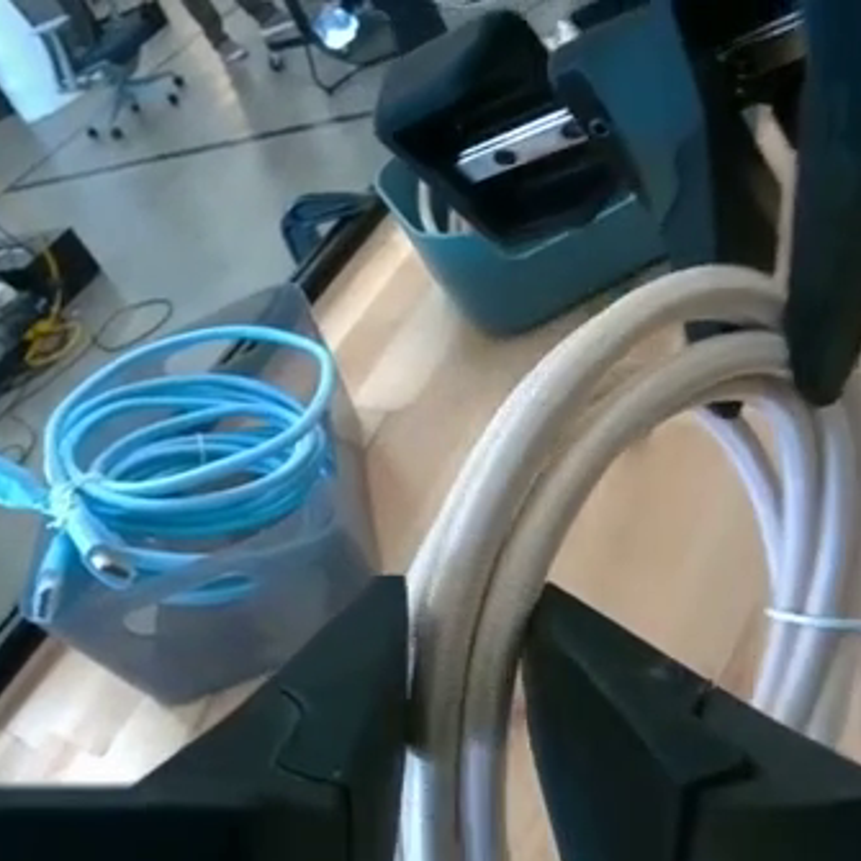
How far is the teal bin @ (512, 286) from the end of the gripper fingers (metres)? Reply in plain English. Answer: Straight-line range from the fingertips to the teal bin @ (512, 286): 0.362 metres.
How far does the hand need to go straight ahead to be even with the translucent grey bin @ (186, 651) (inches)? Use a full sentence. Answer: The axial distance from the jaws to the translucent grey bin @ (186, 651) is 8.1 inches.
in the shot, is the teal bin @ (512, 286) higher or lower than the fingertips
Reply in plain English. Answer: The teal bin @ (512, 286) is higher in the shot.
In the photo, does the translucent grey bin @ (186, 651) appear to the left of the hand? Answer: Yep.
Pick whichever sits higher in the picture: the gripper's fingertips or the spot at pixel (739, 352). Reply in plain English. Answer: The spot at pixel (739, 352) is higher in the picture.
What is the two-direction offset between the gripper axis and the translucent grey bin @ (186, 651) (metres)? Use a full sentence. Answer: Aligning the claw with the translucent grey bin @ (186, 651) in gripper coordinates takes 0.097 metres left and 0.136 metres down.
